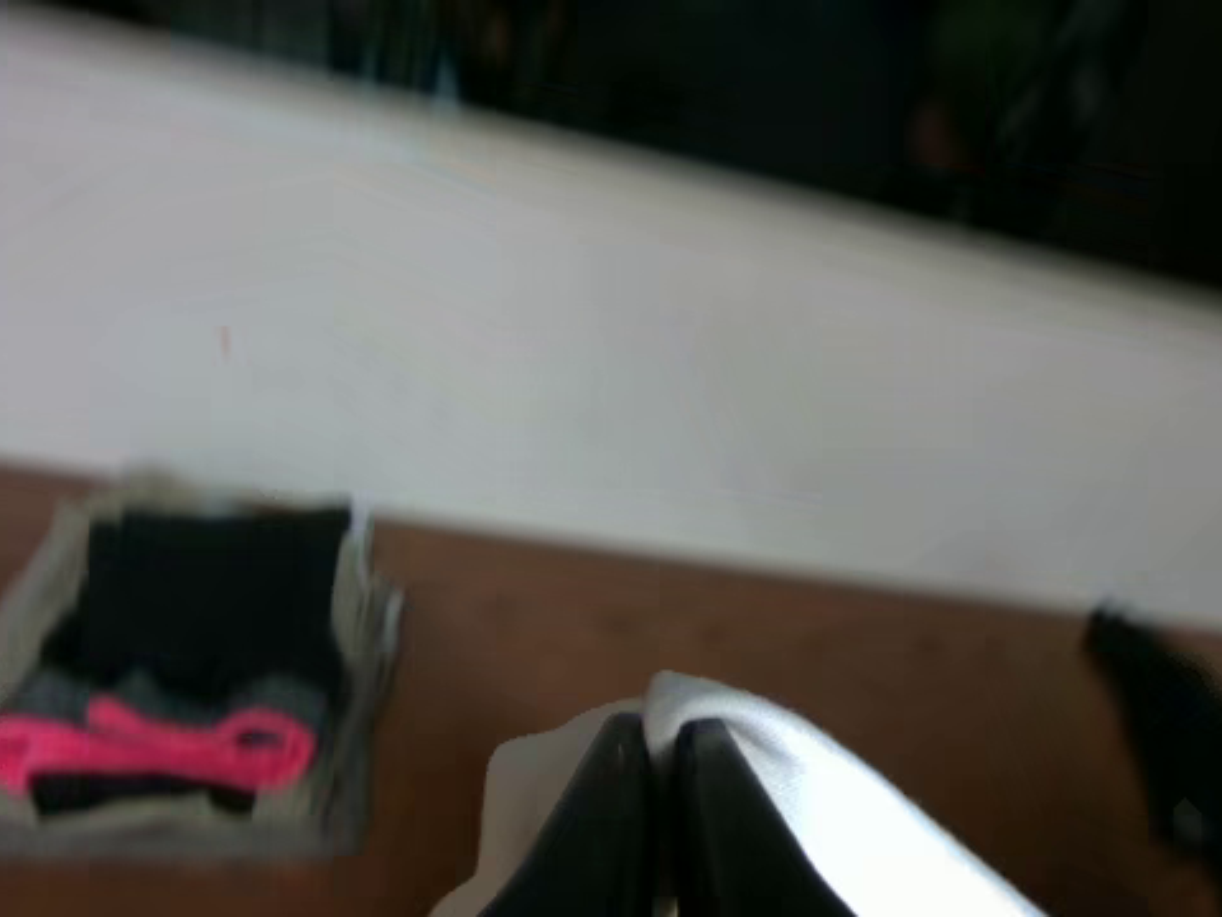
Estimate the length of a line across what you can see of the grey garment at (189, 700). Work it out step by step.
Actual span ≈ 18.1 cm
Edges: (17, 691), (327, 708)
Span in the image = √((327 - 17)² + (708 - 691)²) = 310 px
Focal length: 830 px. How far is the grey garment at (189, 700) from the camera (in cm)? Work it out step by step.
Distance from the camera = focal length × actual span / span in the image = 830 × 18.1 / 310 = 48.5 cm
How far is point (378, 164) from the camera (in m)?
0.609
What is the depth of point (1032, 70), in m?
0.656
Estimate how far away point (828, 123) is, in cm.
66.2
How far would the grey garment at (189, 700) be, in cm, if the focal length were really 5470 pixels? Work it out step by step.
Distance from the camera = focal length × actual span / span in the image = 5470 × 18.1 / 310 = 319.4 cm
